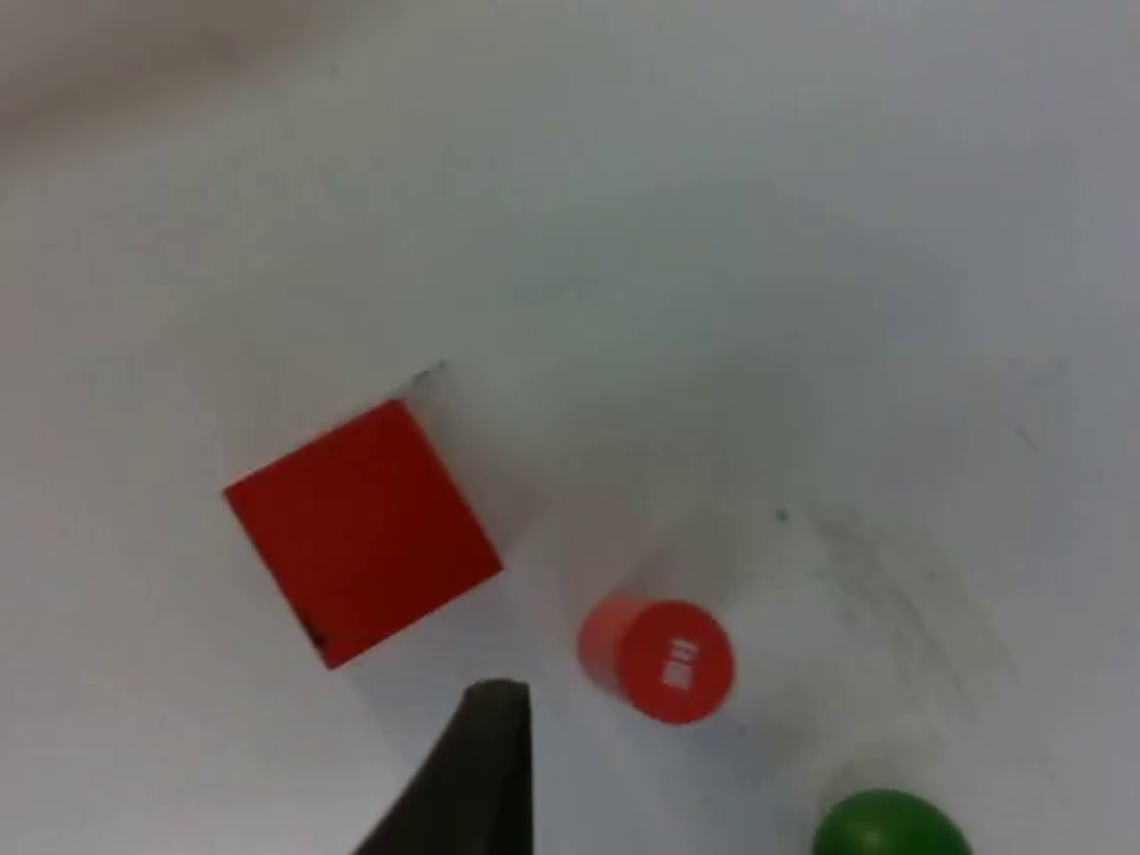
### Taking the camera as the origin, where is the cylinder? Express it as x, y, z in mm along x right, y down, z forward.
(21, 47, 255)

